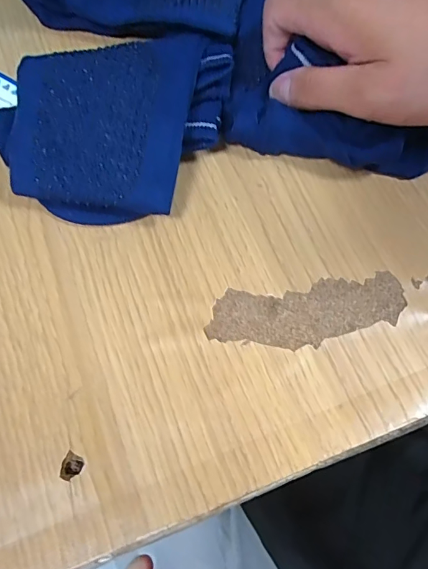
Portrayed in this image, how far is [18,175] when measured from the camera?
22.5 centimetres

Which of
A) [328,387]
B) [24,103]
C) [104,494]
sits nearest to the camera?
[104,494]

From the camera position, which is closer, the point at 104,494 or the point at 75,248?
the point at 104,494

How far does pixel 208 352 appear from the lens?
0.201m

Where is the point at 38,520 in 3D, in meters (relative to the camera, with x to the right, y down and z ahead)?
(-0.073, 0.098, 0.169)

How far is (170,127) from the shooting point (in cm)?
22.5

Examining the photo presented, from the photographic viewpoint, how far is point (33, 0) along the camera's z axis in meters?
0.289

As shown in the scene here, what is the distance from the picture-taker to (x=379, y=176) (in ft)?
0.817

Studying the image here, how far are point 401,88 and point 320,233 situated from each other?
0.075 metres

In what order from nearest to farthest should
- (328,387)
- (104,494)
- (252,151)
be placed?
(104,494) < (328,387) < (252,151)

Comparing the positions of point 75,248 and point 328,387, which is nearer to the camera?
point 328,387

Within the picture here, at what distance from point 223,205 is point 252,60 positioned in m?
0.095

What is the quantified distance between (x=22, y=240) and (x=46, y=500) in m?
0.130

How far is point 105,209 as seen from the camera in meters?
0.226

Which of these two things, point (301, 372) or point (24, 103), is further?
point (24, 103)

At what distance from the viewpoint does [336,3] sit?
215mm

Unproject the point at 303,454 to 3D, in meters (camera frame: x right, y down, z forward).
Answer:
(0.039, 0.075, 0.180)

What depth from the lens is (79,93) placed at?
22.3 centimetres

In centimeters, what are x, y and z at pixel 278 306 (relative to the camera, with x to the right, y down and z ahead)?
(3.2, 1.2, 21.3)

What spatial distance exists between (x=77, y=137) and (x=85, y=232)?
0.047m

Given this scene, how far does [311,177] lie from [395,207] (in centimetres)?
4.9

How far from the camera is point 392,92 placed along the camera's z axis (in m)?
0.210

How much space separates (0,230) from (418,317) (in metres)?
0.221
